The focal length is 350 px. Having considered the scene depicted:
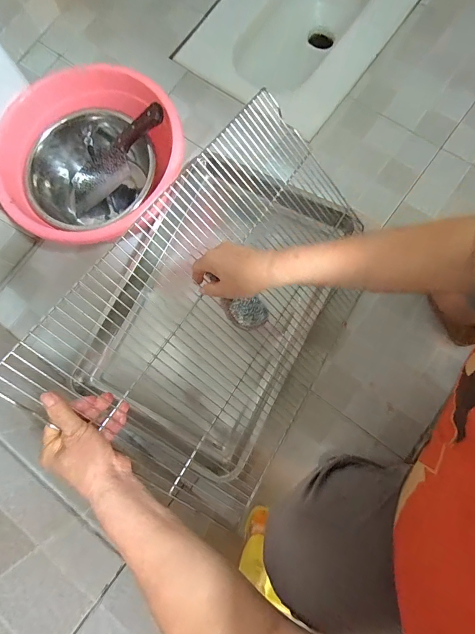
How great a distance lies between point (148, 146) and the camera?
0.693 metres

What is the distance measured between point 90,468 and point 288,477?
17.21 inches

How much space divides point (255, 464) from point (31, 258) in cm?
67.3

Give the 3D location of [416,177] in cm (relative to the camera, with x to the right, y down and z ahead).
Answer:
(37.6, -29.4, 72.9)

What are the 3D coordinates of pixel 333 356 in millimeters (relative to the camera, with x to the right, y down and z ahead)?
(196, 81, 710)

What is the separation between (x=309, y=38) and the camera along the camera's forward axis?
3.255 ft

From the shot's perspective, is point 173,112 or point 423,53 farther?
point 423,53

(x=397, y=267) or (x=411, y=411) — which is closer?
(x=397, y=267)

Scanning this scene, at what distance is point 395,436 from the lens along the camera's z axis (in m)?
0.654

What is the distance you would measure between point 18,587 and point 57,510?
0.106 m

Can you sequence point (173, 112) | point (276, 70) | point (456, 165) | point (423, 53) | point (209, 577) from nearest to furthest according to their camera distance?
point (209, 577), point (173, 112), point (456, 165), point (423, 53), point (276, 70)

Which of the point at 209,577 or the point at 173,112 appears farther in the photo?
the point at 173,112

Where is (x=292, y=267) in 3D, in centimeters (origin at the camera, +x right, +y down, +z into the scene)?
(6.0, -5.4, 38.1)

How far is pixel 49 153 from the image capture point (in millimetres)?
682

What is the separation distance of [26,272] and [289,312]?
1.966 feet

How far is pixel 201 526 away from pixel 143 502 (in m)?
0.340

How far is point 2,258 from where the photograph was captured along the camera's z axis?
73.4cm

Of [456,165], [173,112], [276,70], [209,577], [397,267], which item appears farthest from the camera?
[276,70]

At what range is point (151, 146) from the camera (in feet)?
2.277

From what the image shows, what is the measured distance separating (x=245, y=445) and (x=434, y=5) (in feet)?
3.664

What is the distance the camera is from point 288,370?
0.732 metres

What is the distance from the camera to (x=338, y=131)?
2.366 feet

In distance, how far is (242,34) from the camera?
989mm
